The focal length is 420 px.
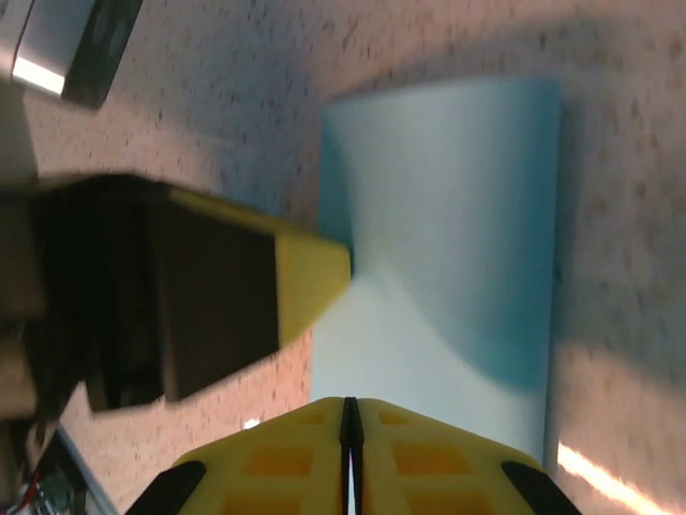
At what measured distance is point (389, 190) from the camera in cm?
13.5

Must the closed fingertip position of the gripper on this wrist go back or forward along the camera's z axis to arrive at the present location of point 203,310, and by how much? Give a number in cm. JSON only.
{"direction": "forward", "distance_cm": 2.1}

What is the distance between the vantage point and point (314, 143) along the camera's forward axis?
0.16 m

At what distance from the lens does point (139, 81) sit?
0.761ft

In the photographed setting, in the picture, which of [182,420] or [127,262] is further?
[182,420]

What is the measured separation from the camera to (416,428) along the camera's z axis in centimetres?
7.3

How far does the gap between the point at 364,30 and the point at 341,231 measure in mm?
68

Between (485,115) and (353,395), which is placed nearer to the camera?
(485,115)

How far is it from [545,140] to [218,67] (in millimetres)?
147

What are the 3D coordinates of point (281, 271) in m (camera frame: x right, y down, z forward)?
(-0.018, 0.003, 0.119)

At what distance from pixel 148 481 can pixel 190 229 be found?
0.825 ft

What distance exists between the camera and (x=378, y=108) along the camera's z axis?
0.14 metres

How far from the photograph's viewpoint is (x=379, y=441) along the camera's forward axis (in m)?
0.07

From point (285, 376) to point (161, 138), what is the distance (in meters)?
0.14

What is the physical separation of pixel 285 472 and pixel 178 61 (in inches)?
8.08

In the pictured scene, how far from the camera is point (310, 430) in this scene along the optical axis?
7.3 cm

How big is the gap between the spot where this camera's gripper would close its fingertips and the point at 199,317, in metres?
0.05

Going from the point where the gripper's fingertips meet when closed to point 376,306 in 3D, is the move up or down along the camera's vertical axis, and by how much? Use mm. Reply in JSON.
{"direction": "up", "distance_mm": 19}

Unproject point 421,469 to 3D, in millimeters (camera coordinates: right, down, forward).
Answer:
(13, 34, 69)

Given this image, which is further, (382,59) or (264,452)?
(382,59)

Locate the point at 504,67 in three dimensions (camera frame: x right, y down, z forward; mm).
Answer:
(43, -53, 113)

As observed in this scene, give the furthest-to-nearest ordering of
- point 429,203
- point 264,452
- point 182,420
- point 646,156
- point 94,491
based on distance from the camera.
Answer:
point 94,491, point 182,420, point 429,203, point 646,156, point 264,452

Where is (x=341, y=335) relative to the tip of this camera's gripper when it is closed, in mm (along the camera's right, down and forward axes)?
(-3, -7, 65)

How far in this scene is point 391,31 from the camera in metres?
0.13

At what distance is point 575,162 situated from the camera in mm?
105

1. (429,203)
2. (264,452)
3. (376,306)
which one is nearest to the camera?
(264,452)

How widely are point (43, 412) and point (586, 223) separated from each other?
138mm
